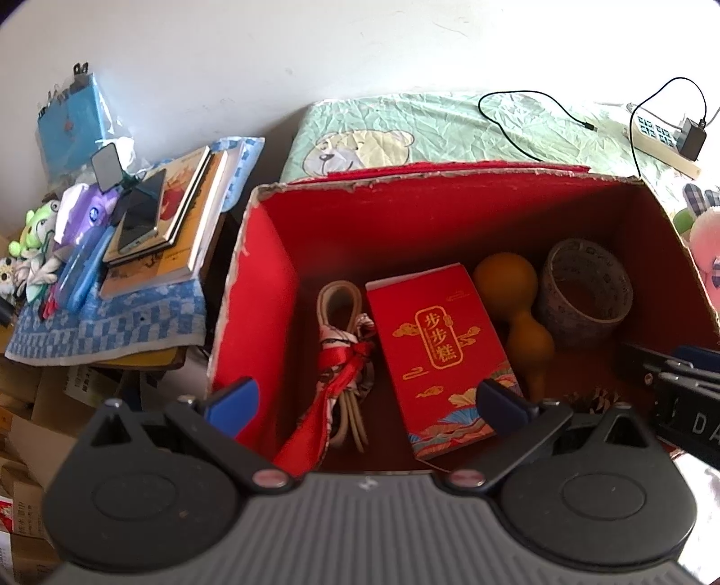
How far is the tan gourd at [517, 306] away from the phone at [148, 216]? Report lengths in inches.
18.4 in
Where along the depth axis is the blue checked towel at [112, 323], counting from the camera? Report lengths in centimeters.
35.0 cm
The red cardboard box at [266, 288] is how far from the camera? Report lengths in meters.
0.218 m
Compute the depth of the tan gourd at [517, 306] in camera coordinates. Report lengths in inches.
9.5 in
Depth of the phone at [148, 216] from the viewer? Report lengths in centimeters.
38.6 cm
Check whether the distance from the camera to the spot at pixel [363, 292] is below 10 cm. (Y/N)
N
